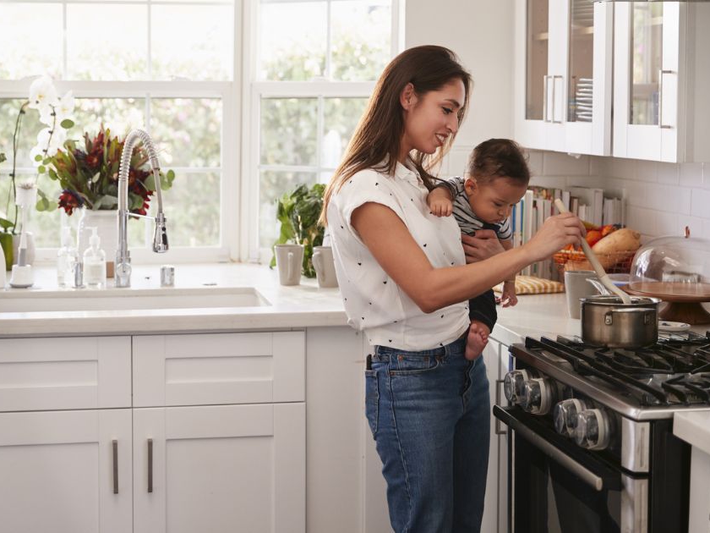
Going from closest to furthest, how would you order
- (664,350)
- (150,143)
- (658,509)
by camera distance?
(658,509)
(664,350)
(150,143)

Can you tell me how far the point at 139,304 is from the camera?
12.2 feet

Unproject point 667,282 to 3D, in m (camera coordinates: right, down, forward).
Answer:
(0.84, 0.04, 2.99)

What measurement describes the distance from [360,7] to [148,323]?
65.9 inches

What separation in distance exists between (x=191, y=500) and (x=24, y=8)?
2.01m

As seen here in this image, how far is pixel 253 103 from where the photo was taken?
4269mm

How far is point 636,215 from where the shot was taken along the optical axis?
3716 millimetres

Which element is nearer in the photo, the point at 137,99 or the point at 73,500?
the point at 73,500

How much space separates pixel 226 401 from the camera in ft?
10.6

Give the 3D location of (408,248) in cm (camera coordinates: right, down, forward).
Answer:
(10, -4, 216)

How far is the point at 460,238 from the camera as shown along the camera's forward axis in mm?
2418

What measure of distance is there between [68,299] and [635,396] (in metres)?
2.16

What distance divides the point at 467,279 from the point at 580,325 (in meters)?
0.94

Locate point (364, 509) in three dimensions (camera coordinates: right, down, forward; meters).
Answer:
(0.03, 0.73, 3.34)

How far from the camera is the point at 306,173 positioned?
4.29 meters

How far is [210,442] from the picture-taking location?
3244 millimetres

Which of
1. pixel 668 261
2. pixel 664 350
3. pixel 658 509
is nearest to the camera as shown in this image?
pixel 658 509

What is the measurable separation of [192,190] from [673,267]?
198cm

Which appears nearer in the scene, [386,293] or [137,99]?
[386,293]

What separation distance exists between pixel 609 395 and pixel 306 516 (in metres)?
1.50

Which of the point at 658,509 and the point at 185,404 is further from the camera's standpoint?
the point at 185,404

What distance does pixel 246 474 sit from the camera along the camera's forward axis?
3280mm

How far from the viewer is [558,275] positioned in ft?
12.5
